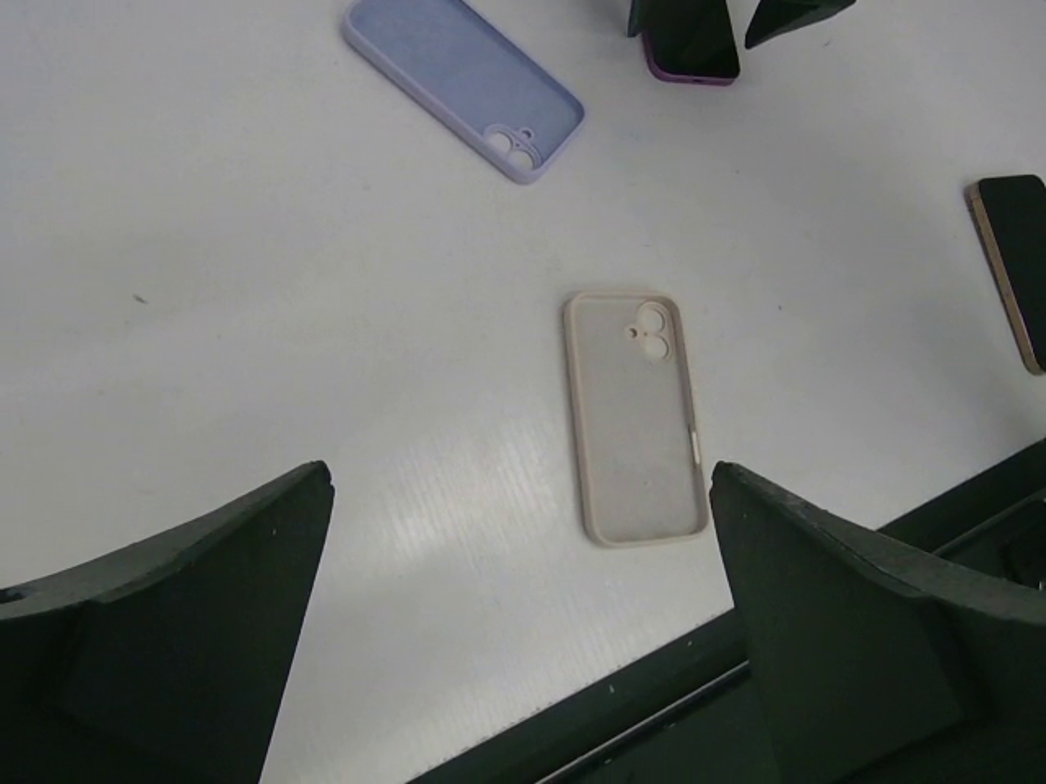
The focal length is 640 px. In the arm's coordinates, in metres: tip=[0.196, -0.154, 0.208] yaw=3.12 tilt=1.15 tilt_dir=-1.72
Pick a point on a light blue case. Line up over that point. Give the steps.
Light blue case: at (433, 48)
Spot straight below the gripper: (421, 523)
Offset right in the image ≈ -0.007 m
Offset up in the image ≈ 0.289 m
Image right, in the arm's axes = (cos(yaw), sin(yaw)) = (cos(3.12), sin(3.12)) = (-1.000, 0.022)
Image up, in the arm's axes = (-sin(yaw), cos(yaw)) = (-0.022, -1.000)
Move = offset right × image right + offset up × image up = -0.007 × (-1.000, 0.022) + 0.289 × (-0.022, -1.000) = (0.001, -0.289) m
Target = tip + move = (0.196, -0.154) + (0.001, -0.289) = (0.197, -0.443) m
Length of the move = √(0.001² + (-0.289)²) = 0.289 m
Lined up before the move (within 0.02 m)? 0.289 ≥ 0.02, so no
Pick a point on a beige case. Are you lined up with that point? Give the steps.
Beige case: at (626, 351)
Spot straight below the gripper: (421, 523)
Offset right in the image ≈ 0.119 m
Offset up in the image ≈ 0.105 m
Image right, in the arm's axes = (cos(yaw), sin(yaw)) = (cos(3.12), sin(3.12)) = (-1.000, 0.022)
Image up, in the arm's axes = (-sin(yaw), cos(yaw)) = (-0.022, -1.000)
Move = offset right × image right + offset up × image up = 0.119 × (-1.000, 0.022) + 0.105 × (-0.022, -1.000) = (-0.121, -0.102) m
Target = tip + move = (0.196, -0.154) + (-0.121, -0.102) = (0.075, -0.256) m
Length of the move = √((-0.121)² + (-0.102)²) = 0.158 m
Lined up (within 0.02 m)? 0.158 ≥ 0.02, so no
